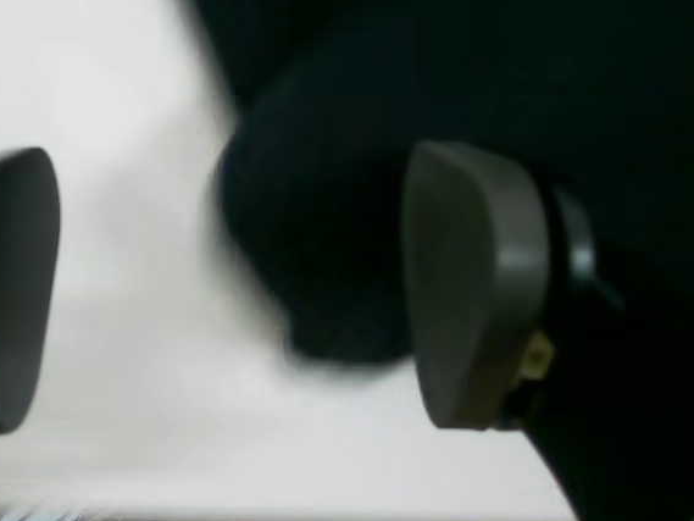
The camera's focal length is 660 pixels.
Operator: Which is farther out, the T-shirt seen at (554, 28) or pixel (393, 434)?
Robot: pixel (393, 434)
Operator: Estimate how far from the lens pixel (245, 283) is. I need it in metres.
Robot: about 0.195 m
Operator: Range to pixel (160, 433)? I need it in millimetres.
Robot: about 227 mm
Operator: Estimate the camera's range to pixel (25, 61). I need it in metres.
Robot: about 0.205 m
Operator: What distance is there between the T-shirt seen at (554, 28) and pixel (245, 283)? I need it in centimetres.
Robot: about 10.5 cm
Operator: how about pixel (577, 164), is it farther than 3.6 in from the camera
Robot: yep
